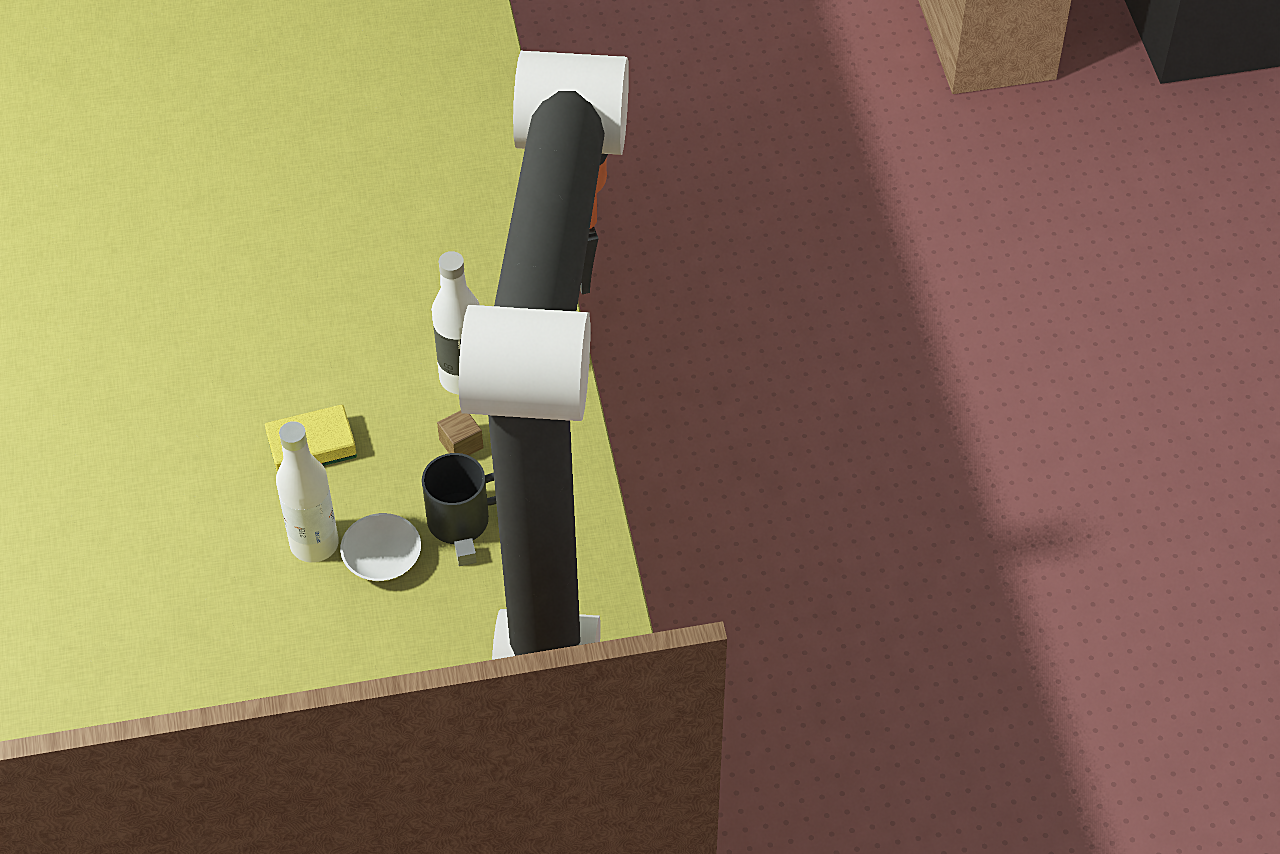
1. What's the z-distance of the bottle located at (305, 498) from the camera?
2.92 metres.
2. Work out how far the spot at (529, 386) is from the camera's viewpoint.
2.28 metres.
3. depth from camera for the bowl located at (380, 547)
3.04 metres.
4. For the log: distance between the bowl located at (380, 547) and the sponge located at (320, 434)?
0.17 metres.
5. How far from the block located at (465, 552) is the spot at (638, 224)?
1.31 metres.
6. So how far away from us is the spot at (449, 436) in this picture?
3.09 metres.
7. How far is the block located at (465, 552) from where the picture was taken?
3.01 metres.
